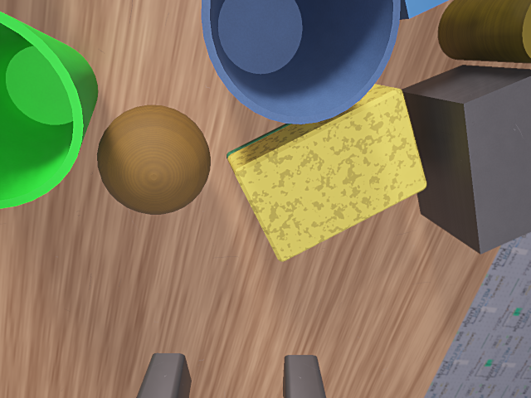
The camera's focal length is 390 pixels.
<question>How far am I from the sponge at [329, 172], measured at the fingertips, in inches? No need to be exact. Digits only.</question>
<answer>5</answer>
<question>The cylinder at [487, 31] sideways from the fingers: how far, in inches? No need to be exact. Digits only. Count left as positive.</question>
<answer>-5</answer>
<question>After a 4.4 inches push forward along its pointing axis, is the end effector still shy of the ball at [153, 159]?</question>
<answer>No</answer>
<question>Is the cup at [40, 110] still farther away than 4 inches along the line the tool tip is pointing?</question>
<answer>Yes</answer>
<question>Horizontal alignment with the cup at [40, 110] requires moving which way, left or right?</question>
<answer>left</answer>
